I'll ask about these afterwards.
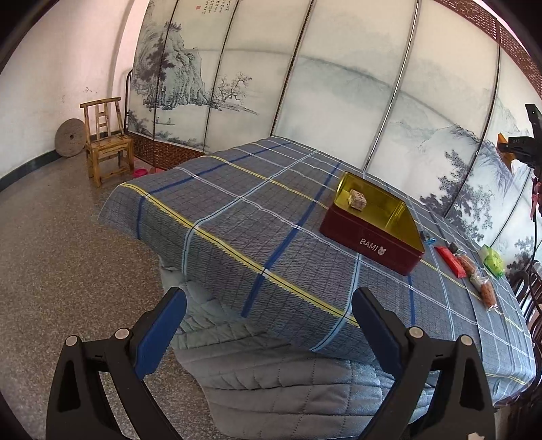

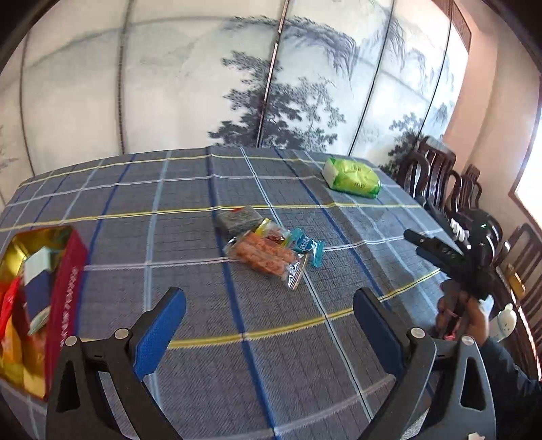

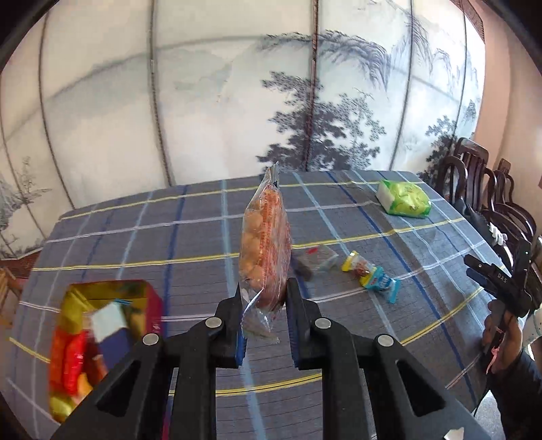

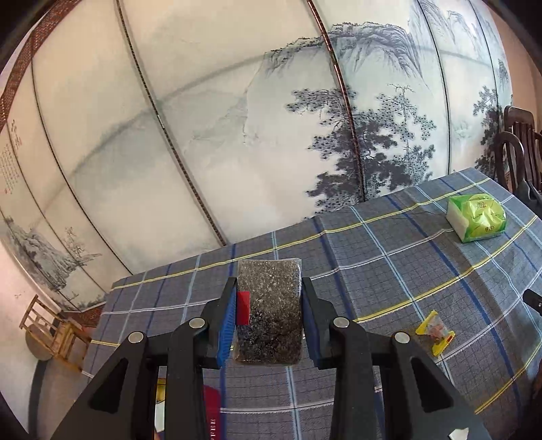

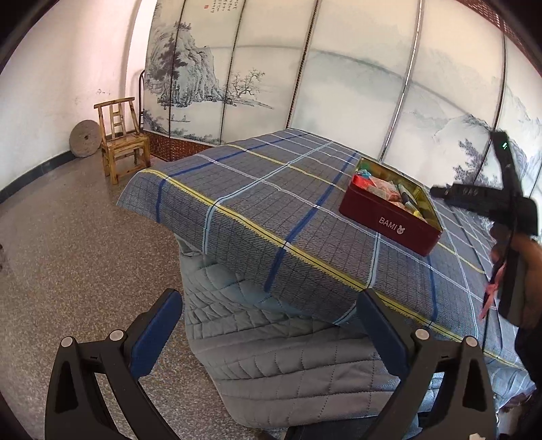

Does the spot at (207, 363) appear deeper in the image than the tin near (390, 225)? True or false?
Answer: True.
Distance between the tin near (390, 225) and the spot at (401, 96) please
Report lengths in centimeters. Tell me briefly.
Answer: Just about 80.4cm.
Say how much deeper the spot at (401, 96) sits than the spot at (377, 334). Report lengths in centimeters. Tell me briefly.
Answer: That's about 57.1cm.
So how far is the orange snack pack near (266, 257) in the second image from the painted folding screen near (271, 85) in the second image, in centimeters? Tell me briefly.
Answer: Estimated: 61.1cm.
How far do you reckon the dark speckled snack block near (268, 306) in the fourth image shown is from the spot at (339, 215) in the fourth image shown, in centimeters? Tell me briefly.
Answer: Around 42.1cm, point to point.
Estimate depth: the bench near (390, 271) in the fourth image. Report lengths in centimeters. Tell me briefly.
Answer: 31.4cm, roughly.
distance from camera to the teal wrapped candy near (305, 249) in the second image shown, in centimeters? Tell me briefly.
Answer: 28.8cm, roughly.
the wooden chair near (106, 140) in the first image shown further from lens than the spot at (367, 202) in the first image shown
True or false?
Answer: True.
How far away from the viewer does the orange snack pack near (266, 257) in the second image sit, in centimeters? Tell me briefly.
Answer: Roughly 26.0cm.
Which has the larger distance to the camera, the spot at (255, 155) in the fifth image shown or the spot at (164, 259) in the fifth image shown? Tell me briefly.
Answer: The spot at (164, 259) in the fifth image shown is farther.
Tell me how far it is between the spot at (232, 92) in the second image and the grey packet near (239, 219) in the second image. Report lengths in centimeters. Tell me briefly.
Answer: Somewhere around 51.1cm.
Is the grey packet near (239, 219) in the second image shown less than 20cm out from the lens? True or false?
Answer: False.
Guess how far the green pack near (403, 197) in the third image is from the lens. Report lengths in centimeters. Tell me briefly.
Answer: The green pack near (403, 197) in the third image sits about 42.6cm away.
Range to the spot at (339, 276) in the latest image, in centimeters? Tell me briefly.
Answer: I'd say 21.3cm.
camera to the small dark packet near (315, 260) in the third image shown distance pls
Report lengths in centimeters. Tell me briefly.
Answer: The camera is 31.3cm from the small dark packet near (315, 260) in the third image shown.
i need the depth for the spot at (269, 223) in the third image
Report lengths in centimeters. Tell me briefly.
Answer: That's 9.7cm.
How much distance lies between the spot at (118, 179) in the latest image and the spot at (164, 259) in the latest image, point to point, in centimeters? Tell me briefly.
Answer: approx 105.7cm
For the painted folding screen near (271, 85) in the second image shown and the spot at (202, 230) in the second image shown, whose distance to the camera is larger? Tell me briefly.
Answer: It's the painted folding screen near (271, 85) in the second image shown.
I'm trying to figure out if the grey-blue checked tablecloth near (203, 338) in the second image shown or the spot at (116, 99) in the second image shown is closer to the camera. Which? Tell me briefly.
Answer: The grey-blue checked tablecloth near (203, 338) in the second image shown is closest.
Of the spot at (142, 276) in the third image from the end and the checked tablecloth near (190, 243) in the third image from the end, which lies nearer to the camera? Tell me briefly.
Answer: The spot at (142, 276) in the third image from the end.
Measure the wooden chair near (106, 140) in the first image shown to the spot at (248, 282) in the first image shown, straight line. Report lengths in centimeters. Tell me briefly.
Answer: About 188.4cm, straight-line.
